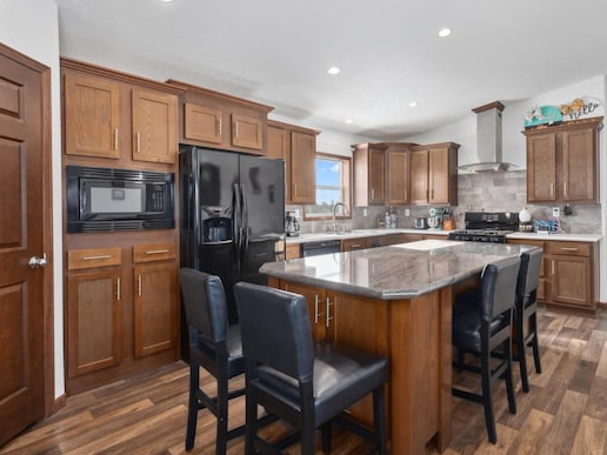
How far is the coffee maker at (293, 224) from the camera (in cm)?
441.4
